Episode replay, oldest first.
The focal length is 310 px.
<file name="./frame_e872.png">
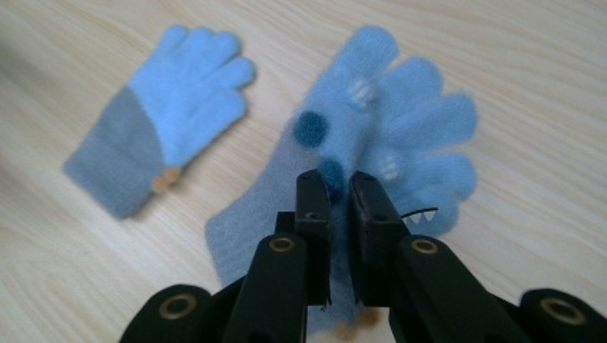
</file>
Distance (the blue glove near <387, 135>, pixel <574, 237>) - 148 mm
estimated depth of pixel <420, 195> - 99 mm
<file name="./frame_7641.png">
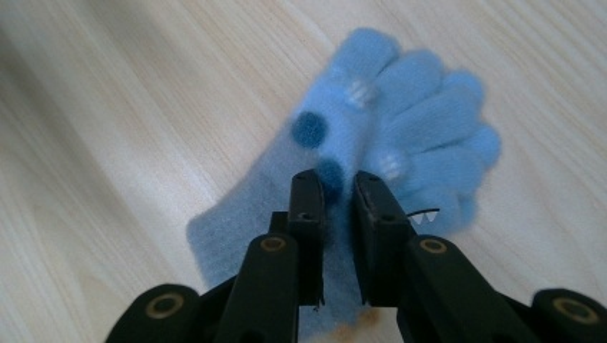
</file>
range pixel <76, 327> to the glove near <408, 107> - 172 mm
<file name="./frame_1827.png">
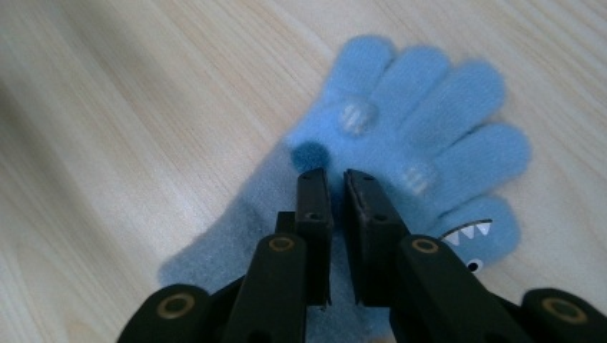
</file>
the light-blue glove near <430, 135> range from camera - 91 mm
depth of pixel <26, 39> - 155 mm
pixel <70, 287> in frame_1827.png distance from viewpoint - 133 mm
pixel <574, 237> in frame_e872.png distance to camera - 168 mm
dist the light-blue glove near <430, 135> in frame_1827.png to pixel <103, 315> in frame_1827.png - 146 mm
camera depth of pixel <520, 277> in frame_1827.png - 110 mm
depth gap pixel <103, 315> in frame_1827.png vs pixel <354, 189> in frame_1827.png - 47 mm
